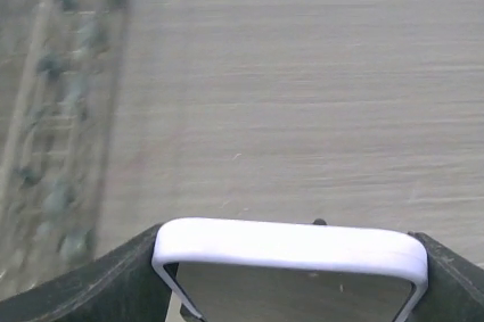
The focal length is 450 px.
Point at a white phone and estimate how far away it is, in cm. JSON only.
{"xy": [314, 296], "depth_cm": 13.0}
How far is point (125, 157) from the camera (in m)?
0.468
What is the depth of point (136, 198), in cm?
44.8
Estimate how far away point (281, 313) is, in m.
0.149
